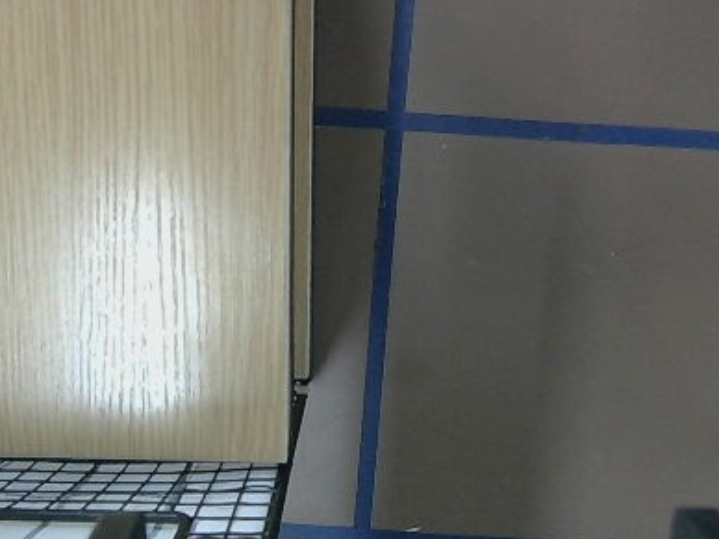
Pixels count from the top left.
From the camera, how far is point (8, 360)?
42.0 centimeters
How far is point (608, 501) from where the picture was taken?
48.6 centimeters
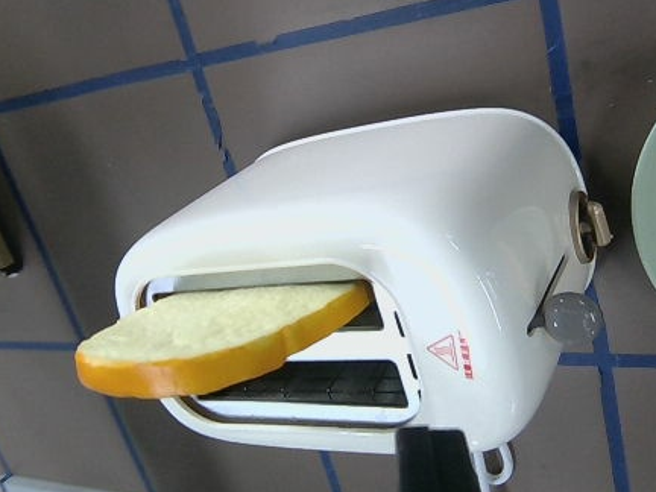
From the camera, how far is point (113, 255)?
62.8 centimeters
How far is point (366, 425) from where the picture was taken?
34.4 centimeters
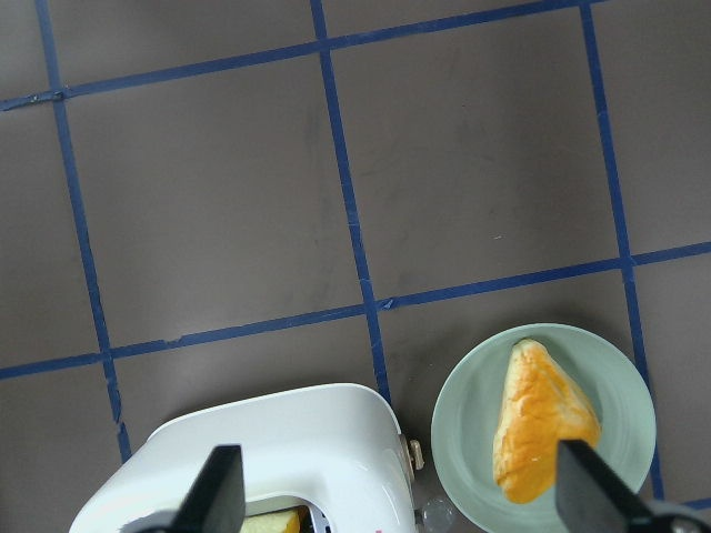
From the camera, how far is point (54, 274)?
46.7 centimeters
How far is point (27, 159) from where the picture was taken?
46.2 centimeters
